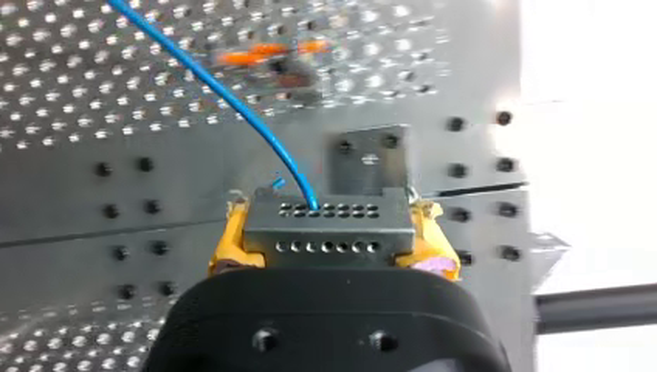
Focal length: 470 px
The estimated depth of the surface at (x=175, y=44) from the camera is 33 centimeters.
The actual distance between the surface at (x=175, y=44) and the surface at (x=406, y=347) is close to 31 centimeters.
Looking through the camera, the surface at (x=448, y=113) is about 32 centimeters away.
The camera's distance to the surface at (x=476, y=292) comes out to 34 centimeters.
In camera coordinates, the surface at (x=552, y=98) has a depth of 33 centimeters.
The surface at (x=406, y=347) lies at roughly 7 centimeters from the camera.
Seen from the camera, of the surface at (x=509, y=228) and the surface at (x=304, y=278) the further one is the surface at (x=509, y=228).
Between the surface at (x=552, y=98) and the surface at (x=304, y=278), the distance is 30 centimeters.
